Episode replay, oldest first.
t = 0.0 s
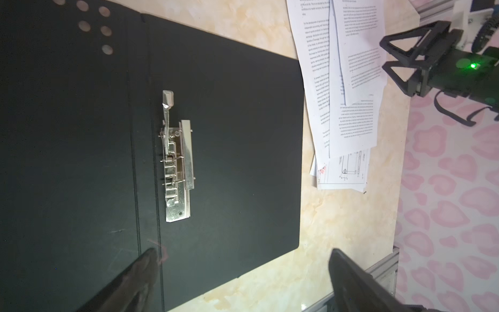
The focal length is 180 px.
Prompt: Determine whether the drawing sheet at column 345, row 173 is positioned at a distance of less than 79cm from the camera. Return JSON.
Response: {"answer": true}

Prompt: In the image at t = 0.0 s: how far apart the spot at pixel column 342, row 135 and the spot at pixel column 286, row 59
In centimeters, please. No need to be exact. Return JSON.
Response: {"answer_cm": 20}

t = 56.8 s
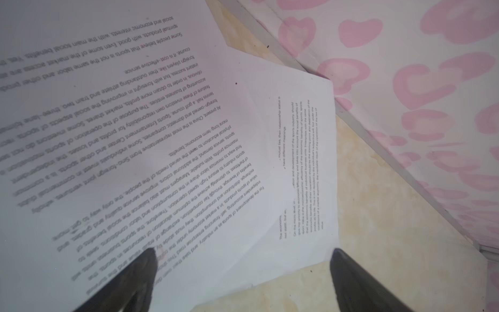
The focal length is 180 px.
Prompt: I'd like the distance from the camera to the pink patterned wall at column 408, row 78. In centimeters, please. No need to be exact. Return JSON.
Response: {"answer_cm": 22}

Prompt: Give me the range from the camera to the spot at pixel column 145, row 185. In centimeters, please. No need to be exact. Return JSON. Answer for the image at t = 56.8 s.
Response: {"answer_cm": 13}

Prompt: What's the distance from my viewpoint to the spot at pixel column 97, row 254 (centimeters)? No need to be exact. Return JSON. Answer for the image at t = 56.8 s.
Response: {"answer_cm": 12}

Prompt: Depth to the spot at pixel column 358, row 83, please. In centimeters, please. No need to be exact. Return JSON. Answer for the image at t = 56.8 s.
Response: {"answer_cm": 25}

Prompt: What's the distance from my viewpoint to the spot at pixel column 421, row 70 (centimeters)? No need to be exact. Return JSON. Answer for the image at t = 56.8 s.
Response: {"answer_cm": 20}

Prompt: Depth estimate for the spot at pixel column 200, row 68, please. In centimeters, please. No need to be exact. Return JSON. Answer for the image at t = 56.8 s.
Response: {"answer_cm": 16}

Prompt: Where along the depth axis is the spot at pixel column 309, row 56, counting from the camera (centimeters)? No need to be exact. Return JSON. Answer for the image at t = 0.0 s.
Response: {"answer_cm": 31}

